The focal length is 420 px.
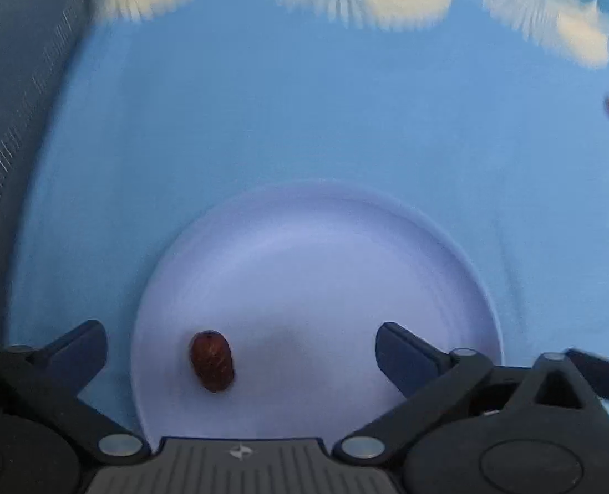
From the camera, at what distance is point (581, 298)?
265 mm

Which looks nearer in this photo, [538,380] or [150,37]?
[538,380]

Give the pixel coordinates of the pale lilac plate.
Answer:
[368, 210]

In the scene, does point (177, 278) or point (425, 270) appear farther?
point (425, 270)

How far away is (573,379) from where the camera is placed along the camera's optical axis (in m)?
0.079

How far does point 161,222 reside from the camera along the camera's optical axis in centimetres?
24.8

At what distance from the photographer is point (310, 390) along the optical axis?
8.42 inches

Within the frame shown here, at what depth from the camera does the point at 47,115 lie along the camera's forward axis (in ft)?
0.854

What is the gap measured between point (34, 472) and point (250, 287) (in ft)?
0.617

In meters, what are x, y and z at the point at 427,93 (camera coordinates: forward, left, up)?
(0.340, -0.113, 0.134)

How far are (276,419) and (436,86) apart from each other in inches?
12.08

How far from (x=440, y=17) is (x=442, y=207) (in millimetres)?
262

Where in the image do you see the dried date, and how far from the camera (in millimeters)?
(211, 361), 190 millimeters

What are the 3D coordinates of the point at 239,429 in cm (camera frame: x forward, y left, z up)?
(19.9, 3.1, -9.6)

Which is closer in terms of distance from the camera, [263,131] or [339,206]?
[339,206]

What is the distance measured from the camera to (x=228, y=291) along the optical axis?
0.752 feet

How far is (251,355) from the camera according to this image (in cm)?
21.7

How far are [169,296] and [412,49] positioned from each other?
12.77 inches

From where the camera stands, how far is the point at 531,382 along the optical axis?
79 mm
